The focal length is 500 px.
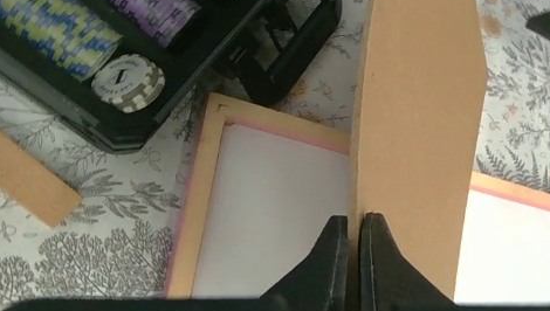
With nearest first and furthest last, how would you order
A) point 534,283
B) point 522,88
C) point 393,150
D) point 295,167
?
point 393,150, point 295,167, point 534,283, point 522,88

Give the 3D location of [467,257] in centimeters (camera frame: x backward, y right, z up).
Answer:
(-46.6, 18.7, -10.0)

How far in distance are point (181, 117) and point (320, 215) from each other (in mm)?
134

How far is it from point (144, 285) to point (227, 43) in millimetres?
175

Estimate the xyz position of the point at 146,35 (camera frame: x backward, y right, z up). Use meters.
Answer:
(-0.343, -0.080, 0.077)

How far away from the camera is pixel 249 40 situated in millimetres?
374

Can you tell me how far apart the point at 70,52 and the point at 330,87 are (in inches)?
8.45

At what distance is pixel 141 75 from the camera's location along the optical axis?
33.3 centimetres

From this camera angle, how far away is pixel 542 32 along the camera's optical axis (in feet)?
1.576

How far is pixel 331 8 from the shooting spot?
440 mm

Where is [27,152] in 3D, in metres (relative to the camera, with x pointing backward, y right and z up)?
(-0.353, -0.155, 0.002)

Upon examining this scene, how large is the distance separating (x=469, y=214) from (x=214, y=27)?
11.83 inches

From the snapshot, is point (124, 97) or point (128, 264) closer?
point (124, 97)

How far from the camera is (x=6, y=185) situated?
13.11 inches

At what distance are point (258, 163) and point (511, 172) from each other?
29.1cm

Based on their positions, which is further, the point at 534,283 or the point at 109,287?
the point at 534,283

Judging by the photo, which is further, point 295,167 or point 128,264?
point 295,167

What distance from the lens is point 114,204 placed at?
0.365 m

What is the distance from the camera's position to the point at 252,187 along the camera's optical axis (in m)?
0.402

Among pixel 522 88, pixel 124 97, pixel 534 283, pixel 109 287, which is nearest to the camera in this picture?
pixel 124 97

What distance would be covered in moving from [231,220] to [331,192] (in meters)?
0.091

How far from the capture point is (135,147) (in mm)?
341

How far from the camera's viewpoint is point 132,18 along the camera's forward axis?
0.339m
